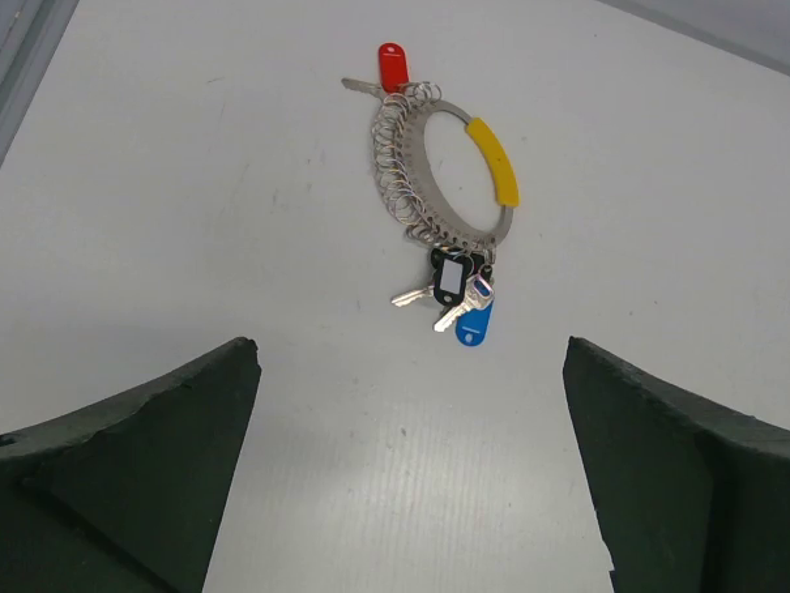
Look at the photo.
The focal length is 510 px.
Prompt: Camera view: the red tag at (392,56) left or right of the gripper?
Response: Left.

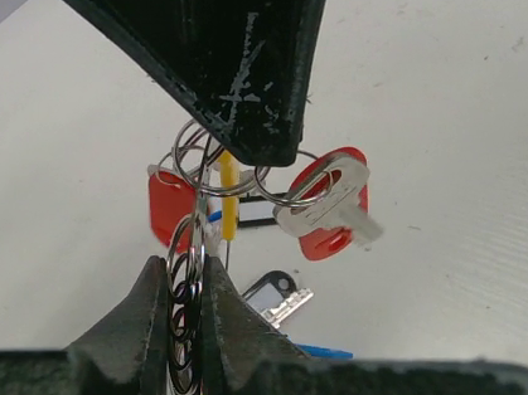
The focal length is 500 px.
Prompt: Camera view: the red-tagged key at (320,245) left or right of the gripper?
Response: Right.

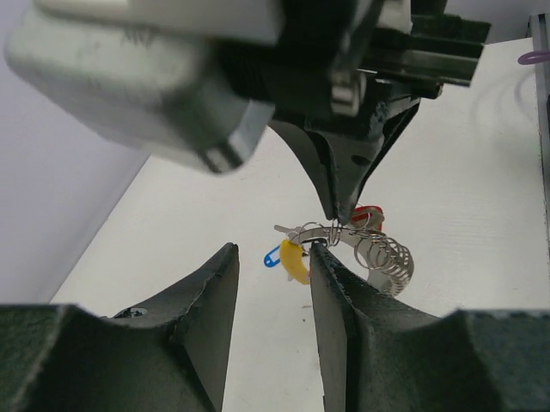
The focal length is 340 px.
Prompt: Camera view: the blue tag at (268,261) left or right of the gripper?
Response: Left.

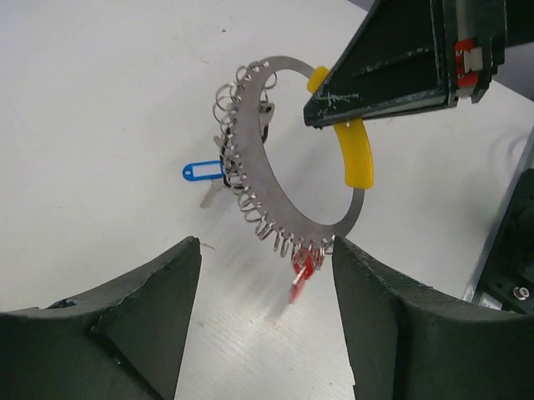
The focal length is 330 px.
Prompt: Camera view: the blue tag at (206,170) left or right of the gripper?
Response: Left.

